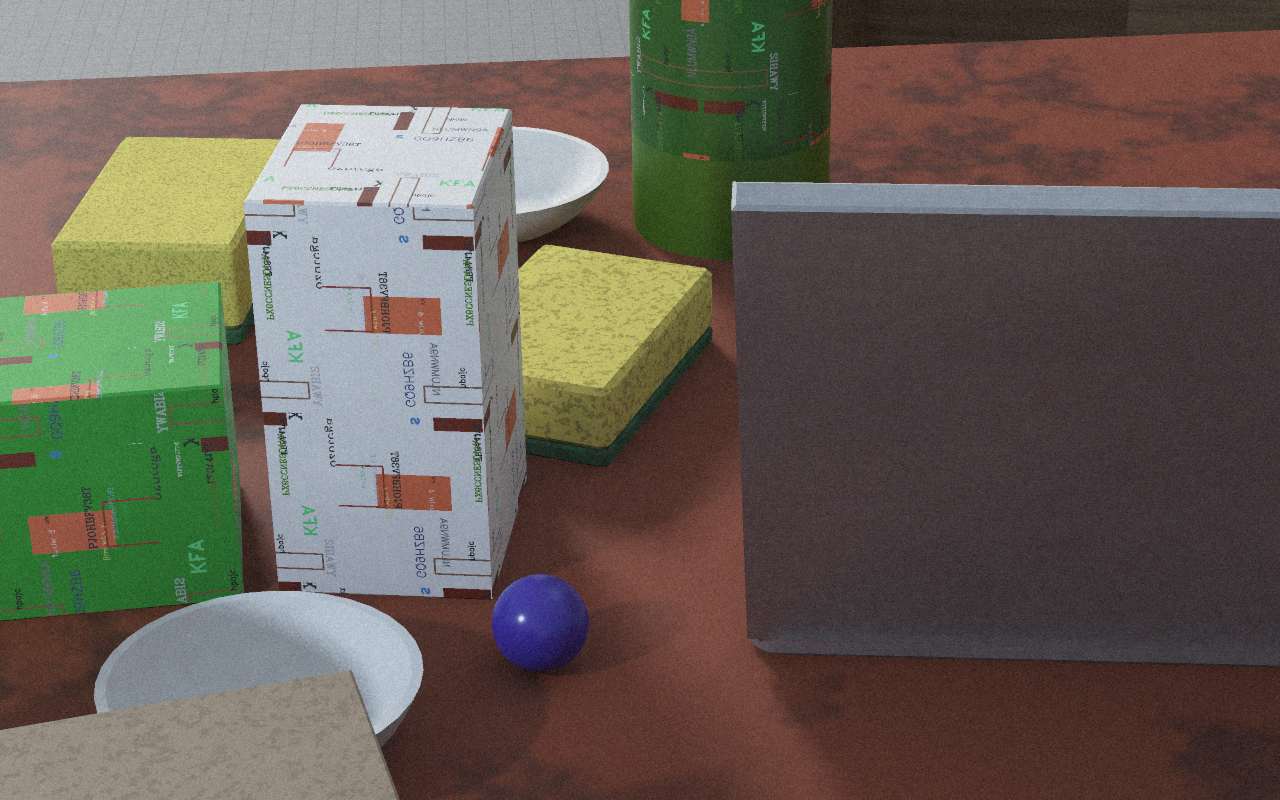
Which of the sponge @ (167, 221) and the ball @ (540, 623) is the camera farther from? Reply in plain English.
=> Between the ball @ (540, 623) and the sponge @ (167, 221), the one that lies farther from the camera is the sponge.
Tell me which of the box @ (390, 348) and the surface at (539, 87) sits nearer to the lens. Reply in plain English.
=> From the camera's viewpoint, the closer of the box @ (390, 348) and the surface at (539, 87) is the box @ (390, 348).
Is the surface at (999, 447) farther from the camera than the surface at (120, 114)?
=> Nope.
How far away from the viewer does the surface at (748, 629) sit? Reply in plain English.
=> Relative to the camera, the surface at (748, 629) sits at a depth of 766 mm.
Calculate the distance from the ball @ (540, 623) to the sponge @ (167, 221). Reply in plain English.
=> The real-world distance between the ball @ (540, 623) and the sponge @ (167, 221) is approximately 281 mm.
Find the distance between the surface at (999, 447) and the box @ (390, 348). Reply in plain English.
=> The vector from the surface at (999, 447) to the box @ (390, 348) has a length of 188 mm.
need distance the surface at (355, 194) to the surface at (539, 87)
Reply in plain English.
=> Between the surface at (355, 194) and the surface at (539, 87), the distance is 437 mm.
